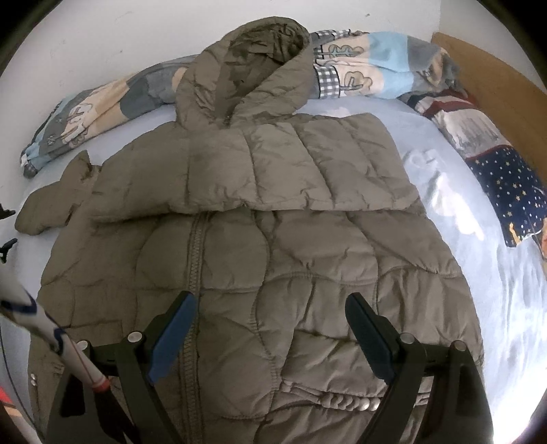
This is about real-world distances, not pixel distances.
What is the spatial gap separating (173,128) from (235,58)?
8.32 inches

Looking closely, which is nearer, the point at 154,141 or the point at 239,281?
the point at 239,281

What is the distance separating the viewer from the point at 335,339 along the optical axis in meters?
0.133

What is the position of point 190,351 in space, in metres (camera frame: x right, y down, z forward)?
(-0.059, 0.085, 0.130)

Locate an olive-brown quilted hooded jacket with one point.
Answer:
(267, 239)

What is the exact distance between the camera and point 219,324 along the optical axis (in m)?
0.141

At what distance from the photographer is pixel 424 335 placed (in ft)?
0.402

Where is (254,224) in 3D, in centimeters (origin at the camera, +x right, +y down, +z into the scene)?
(-1.4, -1.0, 19.6)

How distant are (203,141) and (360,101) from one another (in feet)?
1.525

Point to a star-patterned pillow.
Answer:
[503, 178]

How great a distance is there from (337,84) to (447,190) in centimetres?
36.9

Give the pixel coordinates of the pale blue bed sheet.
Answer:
[455,219]

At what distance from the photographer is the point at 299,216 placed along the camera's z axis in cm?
19.8

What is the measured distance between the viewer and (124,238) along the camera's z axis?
0.603 feet

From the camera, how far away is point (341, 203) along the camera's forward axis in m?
0.198

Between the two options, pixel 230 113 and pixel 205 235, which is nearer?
pixel 205 235

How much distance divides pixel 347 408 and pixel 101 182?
33.7 cm

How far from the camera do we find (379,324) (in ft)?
0.246

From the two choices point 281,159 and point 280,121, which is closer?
point 281,159

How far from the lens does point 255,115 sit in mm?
322
